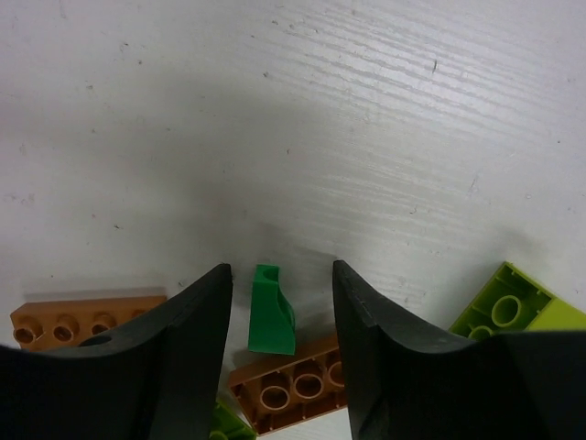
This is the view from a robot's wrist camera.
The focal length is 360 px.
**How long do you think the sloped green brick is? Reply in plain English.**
Best guess, 3.5 cm.

